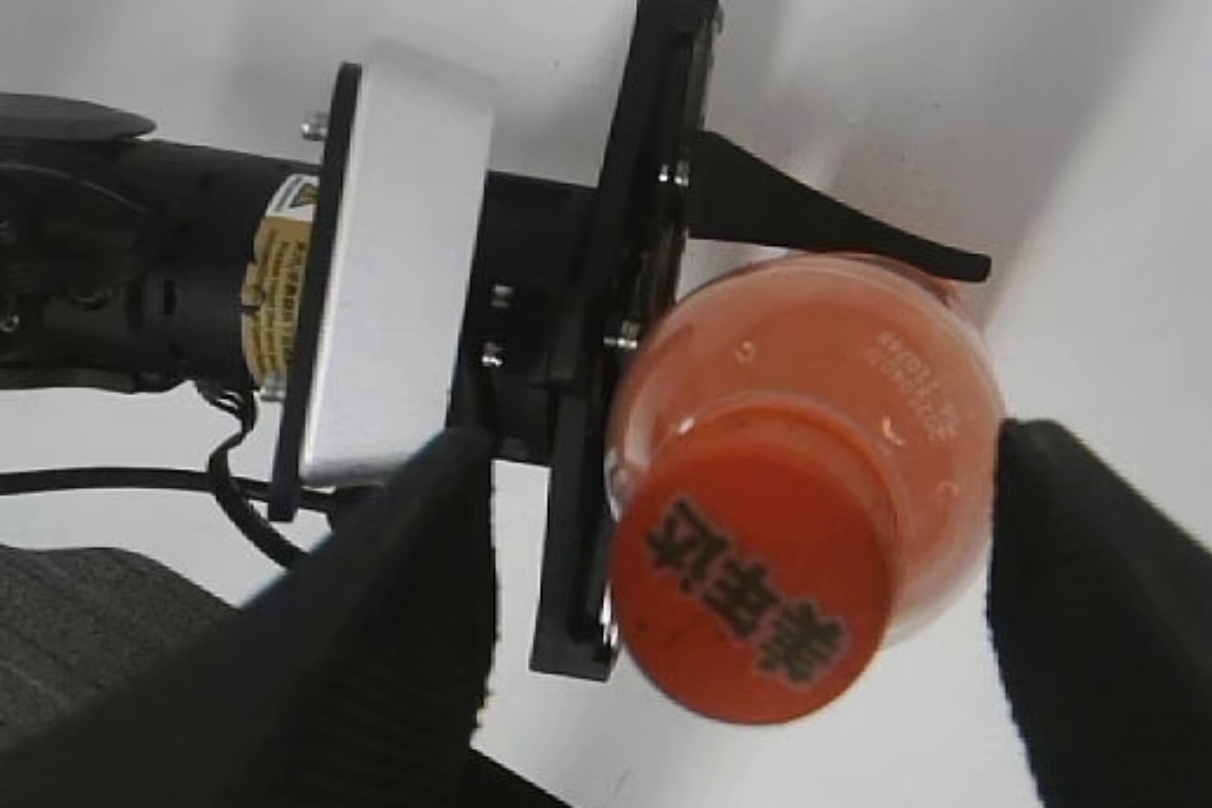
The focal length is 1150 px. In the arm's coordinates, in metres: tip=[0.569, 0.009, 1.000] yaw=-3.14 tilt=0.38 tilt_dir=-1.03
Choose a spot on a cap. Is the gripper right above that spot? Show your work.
Cap: pixel (757, 609)
Where the gripper would land: (746, 512)
Error right in the image ≈ 0.003 m
Error up in the image ≈ -0.007 m
Image right, in the arm's axes = (cos(yaw), sin(yaw)) = (cos(-3.14), sin(-3.14)) = (-1.000, -0.002)
Image up, in the arm's axes = (-sin(yaw), cos(yaw)) = (0.002, -1.000)
Move = error right × image right + error up × image up = 0.003 × (-1.000, -0.002) + (-0.007) × (0.002, -1.000) = (-0.003, 0.007) m
Target = tip + move = (0.569, 0.009) + (-0.003, 0.007) = (0.566, 0.016) m
Distance to move = √((-0.003)² + 0.007²) = 0.008 m
Lined up (within 0.02 m)? 0.008 < 0.02, so yes
